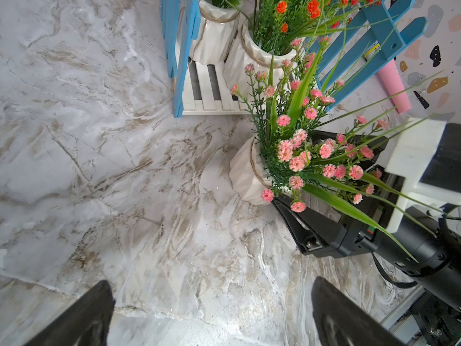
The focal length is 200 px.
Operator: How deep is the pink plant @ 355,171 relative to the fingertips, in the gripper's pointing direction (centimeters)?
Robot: Roughly 9.2 cm ahead of the tips.
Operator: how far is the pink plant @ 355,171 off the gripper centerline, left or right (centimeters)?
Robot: Should be 12.3 cm to the right.
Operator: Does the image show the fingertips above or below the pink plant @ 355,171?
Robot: The fingertips appear below the pink plant @ 355,171 in the image.
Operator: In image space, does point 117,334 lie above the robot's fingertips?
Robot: No.
